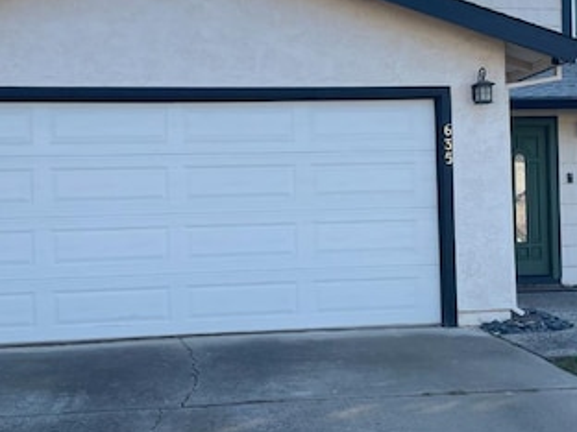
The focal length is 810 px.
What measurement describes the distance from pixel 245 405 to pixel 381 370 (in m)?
1.39

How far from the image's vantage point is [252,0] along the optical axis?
7948 mm

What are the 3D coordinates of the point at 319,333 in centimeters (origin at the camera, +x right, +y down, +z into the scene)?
(31, 116, 806)

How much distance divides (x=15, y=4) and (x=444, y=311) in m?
5.16

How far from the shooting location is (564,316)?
9.04 metres

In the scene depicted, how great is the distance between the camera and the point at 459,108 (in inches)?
323

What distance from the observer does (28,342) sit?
7.76 m

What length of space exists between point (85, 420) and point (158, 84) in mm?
3514

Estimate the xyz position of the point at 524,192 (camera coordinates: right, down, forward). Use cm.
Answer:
(337, -33, 1145)

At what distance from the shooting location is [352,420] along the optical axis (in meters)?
5.39

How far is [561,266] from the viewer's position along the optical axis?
37.4 ft

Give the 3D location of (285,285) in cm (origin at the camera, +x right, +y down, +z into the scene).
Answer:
(-2, 69, 809)

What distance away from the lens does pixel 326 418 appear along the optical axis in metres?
5.44

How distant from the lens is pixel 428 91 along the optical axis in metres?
8.18

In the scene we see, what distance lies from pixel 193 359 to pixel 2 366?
1.61m

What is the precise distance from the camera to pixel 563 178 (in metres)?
11.4
